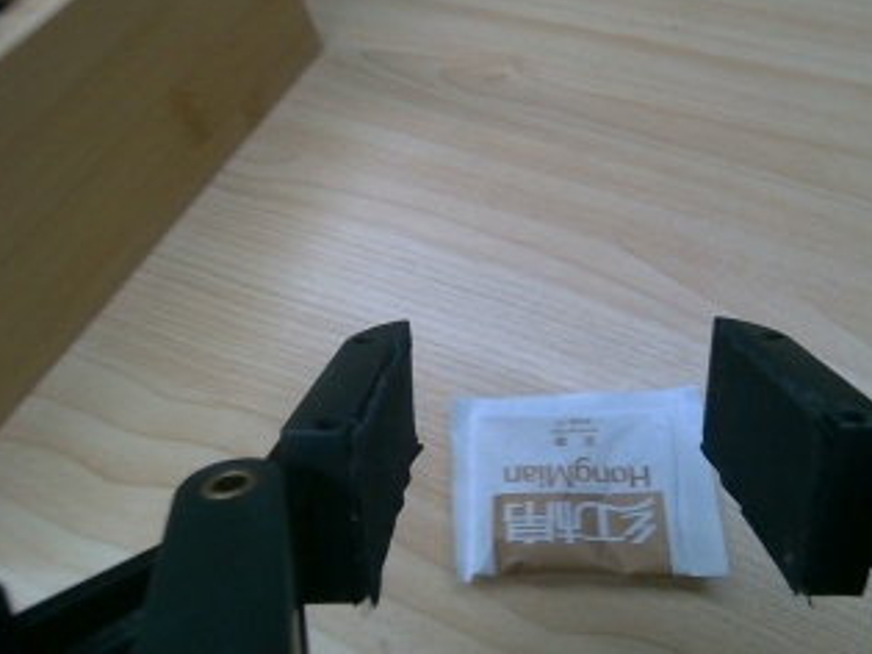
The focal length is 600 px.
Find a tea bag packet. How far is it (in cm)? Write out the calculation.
Location: (582, 469)
Opposite edges: (582, 395), (592, 570)
Apparent span = sqrt((592 - 582)**2 + (570 - 395)**2) = 175 px
Actual span ~ 4.6 cm
Depth = focal length * actual span / apparent span = 600 * 4.6 / 175 = 15.8 cm
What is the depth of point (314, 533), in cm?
7.0
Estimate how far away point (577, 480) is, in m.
0.157
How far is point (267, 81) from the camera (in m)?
0.235
